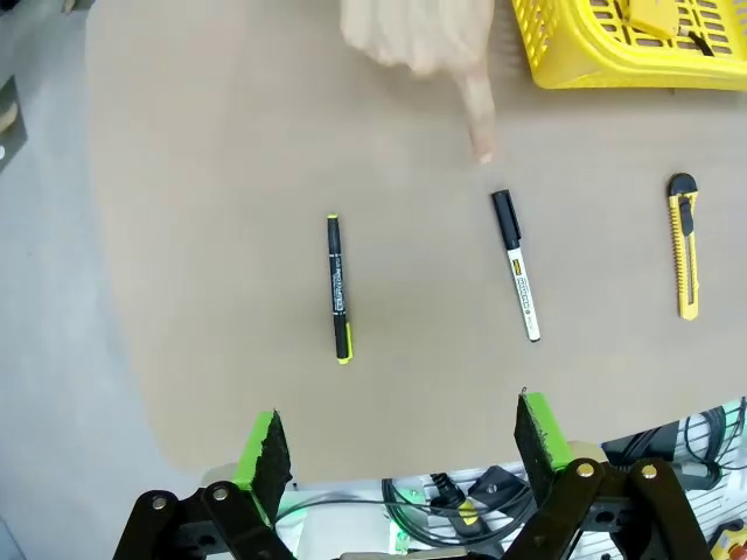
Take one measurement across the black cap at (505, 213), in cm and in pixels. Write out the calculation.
Actual span ~ 5.0 cm
Edge pixels: (499, 192), (515, 248)
Apparent span = sqrt((515 - 499)**2 + (248 - 192)**2) = 58 px
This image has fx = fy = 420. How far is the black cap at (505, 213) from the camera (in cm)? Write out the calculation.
Distance = focal length * actual span / apparent span = 420 * 5.0 / 58 = 36.2 cm
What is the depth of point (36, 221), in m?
1.303
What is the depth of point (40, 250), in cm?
132.2
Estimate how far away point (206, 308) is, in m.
0.391
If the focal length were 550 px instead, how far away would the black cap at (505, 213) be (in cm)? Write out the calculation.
Distance = focal length * actual span / apparent span = 550 * 5.0 / 58 = 47.4 cm
